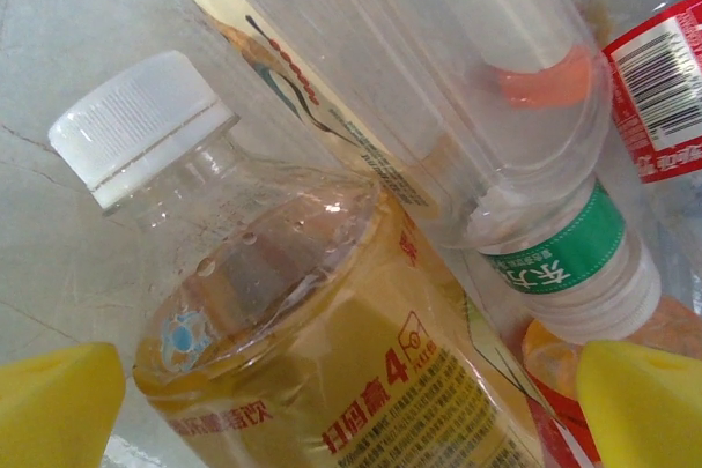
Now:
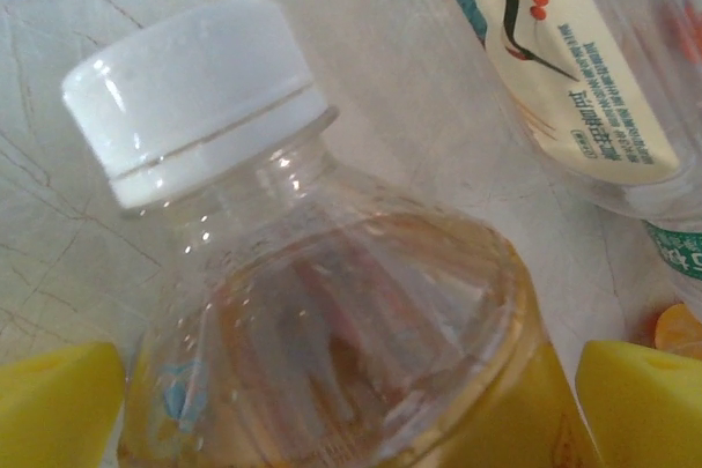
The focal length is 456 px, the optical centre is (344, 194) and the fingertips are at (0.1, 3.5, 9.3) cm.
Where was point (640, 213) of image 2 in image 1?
[471, 243]
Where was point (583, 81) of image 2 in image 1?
[362, 147]
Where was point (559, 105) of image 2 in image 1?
[360, 162]
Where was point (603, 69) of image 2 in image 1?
[366, 139]
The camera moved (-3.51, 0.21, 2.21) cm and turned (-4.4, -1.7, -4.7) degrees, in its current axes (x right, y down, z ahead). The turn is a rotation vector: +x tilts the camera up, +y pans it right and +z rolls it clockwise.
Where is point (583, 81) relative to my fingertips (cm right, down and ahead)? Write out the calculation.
Match in image 1: (362, 147)
Lens distortion: small
Corrected for the turn = (362, 147) rotated by (4.4, 1.7, 4.7) degrees = (381, 113)
Parallax in x = 381 - 583 = -202 px
Pixels from centre = 381 - 344 = 37 px
Depth = (focal length · move right - pixels from centre · move ahead) / parallax = (456 · (-3.51) - 37 · 2.21) / (-202) = (-1600.56 - 81.77) / (-202) = -1682.33 / (-202) = 8.3 cm
Right of the camera = (x - centre x) · depth / focal length = (583 - 344) · 8.3 / 456 = 4.4 cm
Down from the camera = (y - centre y) · depth / focal length = (81 - 194) · 8.3 / 456 = -2.1 cm
Offset = (right, down, depth) - fingertips = (4.4, -2.1, 8.3) - (0.1, 3.5, 9.3) = (4.3, -5.6, -1.0) cm
If I closed now, would that point be between the fingertips? no
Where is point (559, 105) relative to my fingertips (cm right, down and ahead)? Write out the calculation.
Match in image 1: (360, 162)
Lens distortion: small
Corrected for the turn = (360, 162) rotated by (4.4, 1.7, 4.7) degrees = (378, 129)
Parallax in x = 378 - 559 = -181 px
Pixels from centre = 378 - 344 = 34 px
Depth = (focal length · move right - pixels from centre · move ahead) / parallax = (456 · (-3.51) - 34 · 2.21) / (-181) = (-1600.56 - 75.14) / (-181) = -1675.7 / (-181) = 9.3 cm
Right of the camera = (x - centre x) · depth / focal length = (559 - 344) · 9.3 / 456 = 4.4 cm
Down from the camera = (y - centre y) · depth / focal length = (105 - 194) · 9.3 / 456 = -1.8 cm
Offset = (right, down, depth) - fingertips = (4.4, -1.8, 9.3) - (0.1, 3.5, 9.3) = (4.3, -5.3, 0.0) cm
If I closed now, would that point be between the fingertips? no
